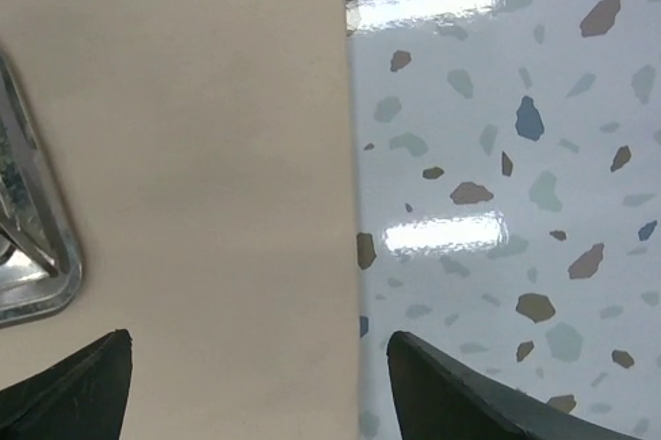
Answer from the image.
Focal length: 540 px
From the hand's current position, the smooth tan cloth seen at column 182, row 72 is to the left.
The distance between the lens and the smooth tan cloth is 27 centimeters.
